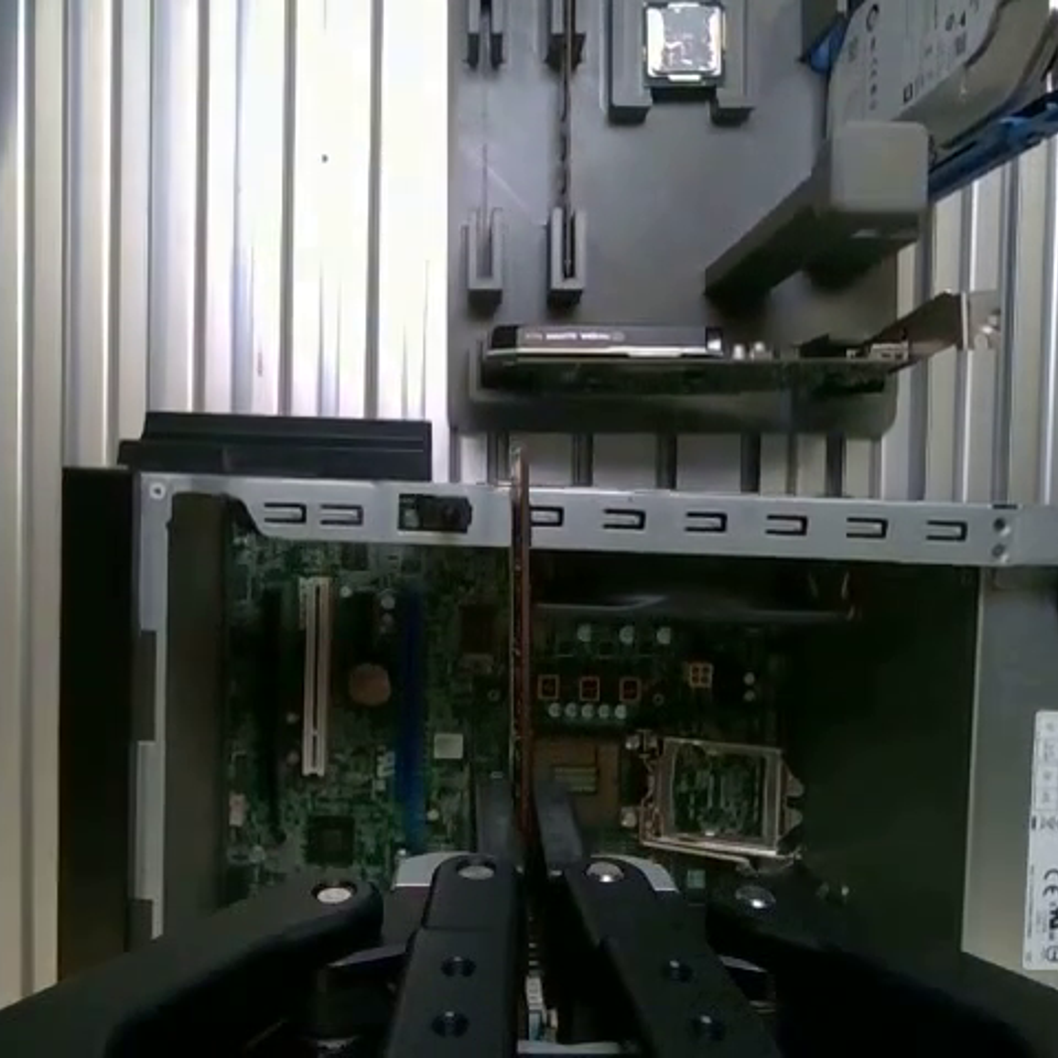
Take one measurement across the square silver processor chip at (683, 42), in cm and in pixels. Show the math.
Physical size ≈ 3.4 cm
Opposite edges: (646, 42), (724, 42)
Apparent size = 724 − 646 = 78 px
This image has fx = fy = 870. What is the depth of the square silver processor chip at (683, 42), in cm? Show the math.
Depth = focal length × physical size ÷ apparent size = 870 × 3.4 ÷ 78 = 37.9 cm
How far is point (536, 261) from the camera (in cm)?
39.2
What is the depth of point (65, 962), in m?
0.24
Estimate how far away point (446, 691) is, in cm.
39.3
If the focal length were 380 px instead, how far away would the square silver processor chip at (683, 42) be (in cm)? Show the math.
Depth = focal length × physical size ÷ apparent size = 380 × 3.4 ÷ 78 = 16.6 cm
